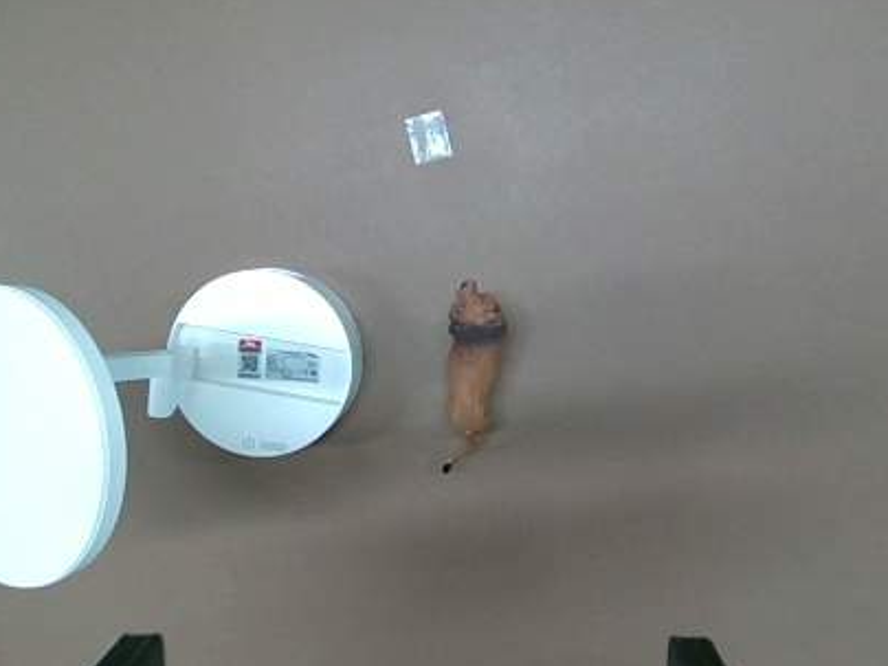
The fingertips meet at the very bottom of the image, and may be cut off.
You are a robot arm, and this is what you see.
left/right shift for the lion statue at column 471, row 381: 9 millimeters to the right
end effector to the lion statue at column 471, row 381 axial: 341 millimeters
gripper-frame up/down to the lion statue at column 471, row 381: 5 millimeters up
